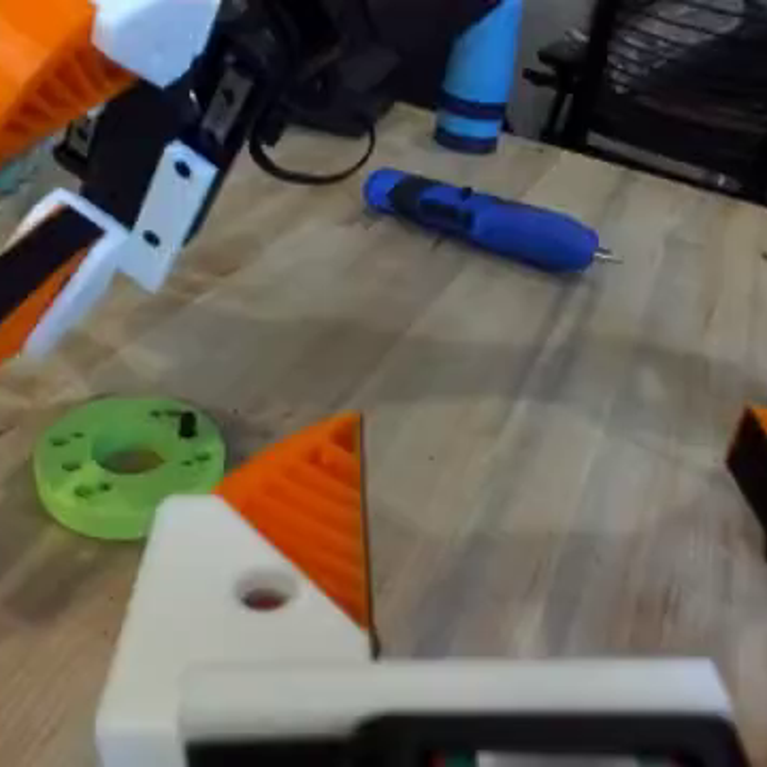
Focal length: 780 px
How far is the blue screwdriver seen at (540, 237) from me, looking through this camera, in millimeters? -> Somewhere near 646 mm.
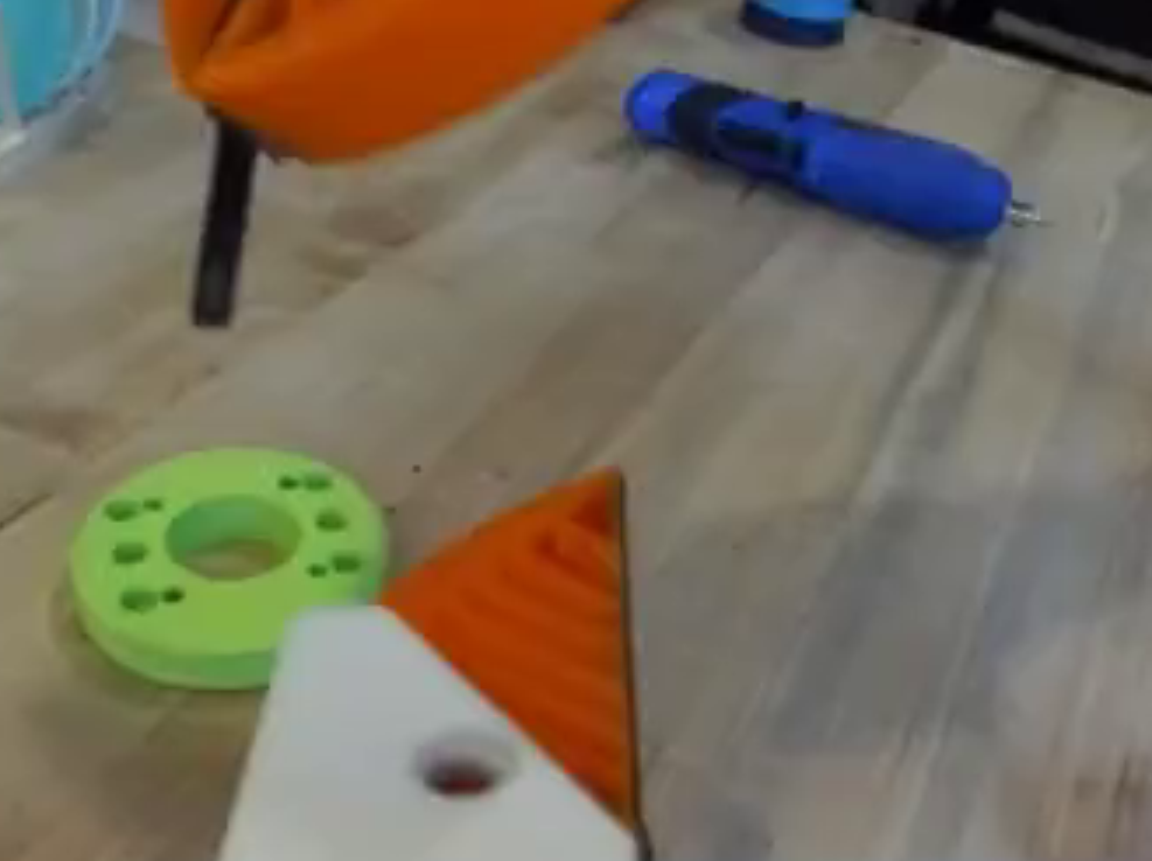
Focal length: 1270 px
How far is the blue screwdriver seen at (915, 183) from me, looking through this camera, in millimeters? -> Somewhere near 646 mm.
